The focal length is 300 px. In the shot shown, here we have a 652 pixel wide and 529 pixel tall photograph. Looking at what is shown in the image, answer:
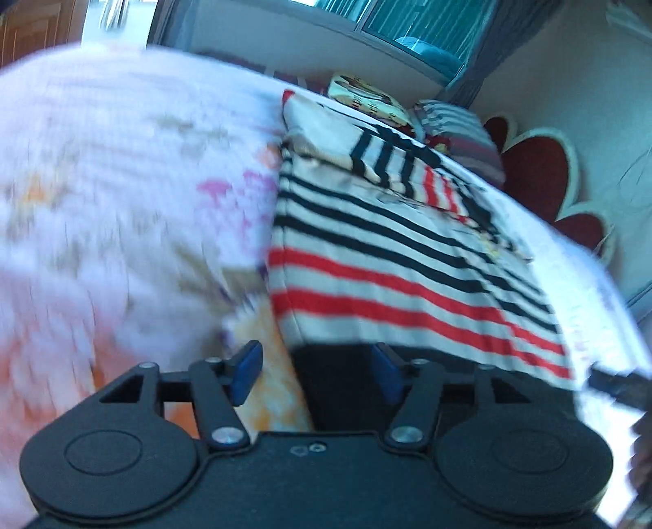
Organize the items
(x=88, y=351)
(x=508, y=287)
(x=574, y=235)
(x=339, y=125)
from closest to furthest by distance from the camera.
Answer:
(x=88, y=351), (x=508, y=287), (x=339, y=125), (x=574, y=235)

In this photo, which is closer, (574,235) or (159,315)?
(159,315)

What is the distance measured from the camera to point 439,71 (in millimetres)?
1620

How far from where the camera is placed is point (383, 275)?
24.0cm

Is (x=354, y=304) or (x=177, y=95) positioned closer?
(x=354, y=304)

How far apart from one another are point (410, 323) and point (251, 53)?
1906 millimetres

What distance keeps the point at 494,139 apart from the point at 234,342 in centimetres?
224.3

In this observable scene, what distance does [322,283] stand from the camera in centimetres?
20.2

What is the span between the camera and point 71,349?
10.5cm

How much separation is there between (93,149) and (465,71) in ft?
7.159

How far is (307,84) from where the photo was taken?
150.3 cm

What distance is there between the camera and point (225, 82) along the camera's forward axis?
1.281 ft

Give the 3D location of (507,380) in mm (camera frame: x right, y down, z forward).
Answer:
(60, 33, 80)

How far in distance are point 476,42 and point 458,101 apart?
49.2 centimetres

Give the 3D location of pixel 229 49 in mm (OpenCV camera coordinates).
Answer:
(-549, -1380, 1381)

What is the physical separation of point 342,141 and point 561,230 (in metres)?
1.482

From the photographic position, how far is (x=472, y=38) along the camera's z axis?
1381 mm

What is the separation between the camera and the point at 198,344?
145 mm

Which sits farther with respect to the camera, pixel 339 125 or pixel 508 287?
pixel 339 125

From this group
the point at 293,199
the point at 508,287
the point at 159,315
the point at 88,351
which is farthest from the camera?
the point at 508,287

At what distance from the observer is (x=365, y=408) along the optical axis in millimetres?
156

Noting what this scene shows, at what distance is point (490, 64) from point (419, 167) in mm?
1935

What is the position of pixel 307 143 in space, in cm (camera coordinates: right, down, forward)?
(-1.5, -14.8, 31.4)
